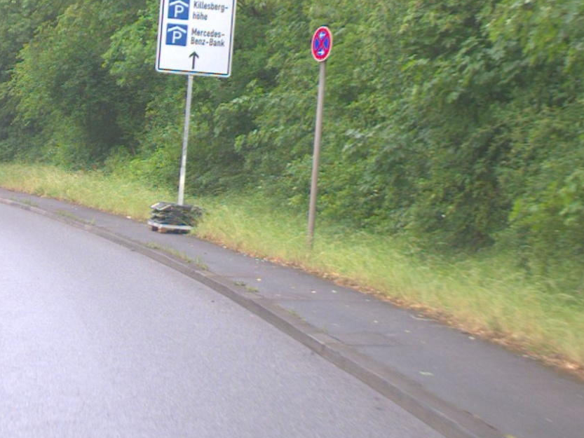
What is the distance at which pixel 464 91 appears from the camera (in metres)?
30.9

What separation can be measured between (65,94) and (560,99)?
44.9 meters

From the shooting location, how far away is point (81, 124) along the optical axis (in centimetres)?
7399

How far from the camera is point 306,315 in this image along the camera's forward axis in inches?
812

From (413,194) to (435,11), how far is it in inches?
308

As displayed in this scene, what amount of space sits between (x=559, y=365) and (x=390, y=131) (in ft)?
62.5

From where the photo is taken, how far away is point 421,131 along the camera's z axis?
34095 millimetres

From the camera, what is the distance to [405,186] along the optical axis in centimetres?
3591

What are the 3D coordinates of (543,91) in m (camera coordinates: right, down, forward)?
(3.14, -1.59, 30.28)

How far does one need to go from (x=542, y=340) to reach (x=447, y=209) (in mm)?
13772

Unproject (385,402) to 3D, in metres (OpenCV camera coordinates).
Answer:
(0.56, 1.10, 14.63)

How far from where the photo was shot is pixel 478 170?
31114 millimetres

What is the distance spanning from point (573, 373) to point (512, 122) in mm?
14868

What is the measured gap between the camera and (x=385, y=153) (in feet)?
104

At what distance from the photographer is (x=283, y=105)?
46.5m

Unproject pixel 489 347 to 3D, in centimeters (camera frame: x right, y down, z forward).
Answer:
(144, 93, 1766)

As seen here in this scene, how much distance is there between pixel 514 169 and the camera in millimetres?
31658
